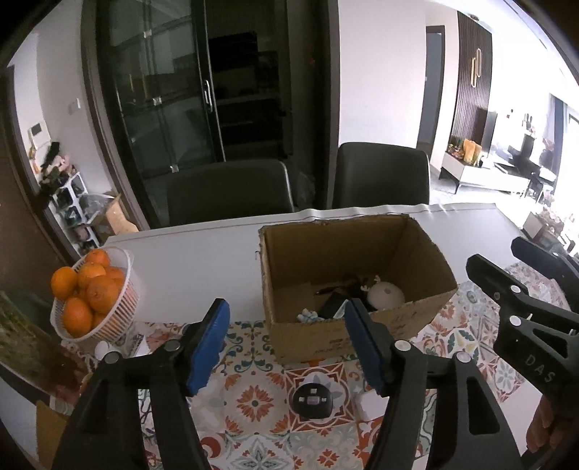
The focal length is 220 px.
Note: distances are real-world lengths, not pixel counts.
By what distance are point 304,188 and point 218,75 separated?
6.802 ft

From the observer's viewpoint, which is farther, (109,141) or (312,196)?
(312,196)

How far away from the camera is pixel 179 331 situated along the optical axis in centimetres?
34.7

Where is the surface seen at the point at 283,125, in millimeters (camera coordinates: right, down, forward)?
(-27, -828, 1379)

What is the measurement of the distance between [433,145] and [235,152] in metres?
2.703

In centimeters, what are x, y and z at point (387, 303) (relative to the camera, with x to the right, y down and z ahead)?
(16.0, 9.2, 32.2)

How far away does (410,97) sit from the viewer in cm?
102.9

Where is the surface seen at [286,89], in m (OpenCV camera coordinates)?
(-0.004, -1.026, 1.198)

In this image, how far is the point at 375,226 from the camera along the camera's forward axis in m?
0.316

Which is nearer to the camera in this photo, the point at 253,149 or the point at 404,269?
the point at 404,269

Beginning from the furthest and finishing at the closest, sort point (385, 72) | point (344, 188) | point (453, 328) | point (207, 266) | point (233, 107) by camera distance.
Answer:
point (233, 107), point (385, 72), point (344, 188), point (207, 266), point (453, 328)

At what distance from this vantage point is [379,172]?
70.7cm

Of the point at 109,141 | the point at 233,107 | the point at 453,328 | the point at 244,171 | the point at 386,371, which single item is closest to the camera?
the point at 386,371

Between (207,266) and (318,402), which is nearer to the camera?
(318,402)

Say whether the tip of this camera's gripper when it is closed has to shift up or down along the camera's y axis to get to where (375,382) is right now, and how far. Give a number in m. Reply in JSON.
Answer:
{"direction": "down", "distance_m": 0.017}

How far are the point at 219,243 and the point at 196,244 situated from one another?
61 millimetres

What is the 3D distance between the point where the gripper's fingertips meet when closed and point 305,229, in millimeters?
189

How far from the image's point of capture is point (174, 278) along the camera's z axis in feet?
1.432

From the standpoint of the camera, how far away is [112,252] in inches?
16.43

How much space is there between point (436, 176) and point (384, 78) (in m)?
1.959

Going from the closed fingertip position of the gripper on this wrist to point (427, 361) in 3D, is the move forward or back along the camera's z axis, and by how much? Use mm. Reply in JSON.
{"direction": "back", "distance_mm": 69}

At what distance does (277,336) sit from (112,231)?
167.5cm

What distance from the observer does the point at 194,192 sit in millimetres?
587

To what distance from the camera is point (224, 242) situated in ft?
1.676

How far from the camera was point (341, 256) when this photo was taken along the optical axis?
35.4 centimetres

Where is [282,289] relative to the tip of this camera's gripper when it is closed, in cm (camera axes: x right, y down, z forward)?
(-0.8, 4.3, 26.4)

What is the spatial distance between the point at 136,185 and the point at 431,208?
180.4 centimetres
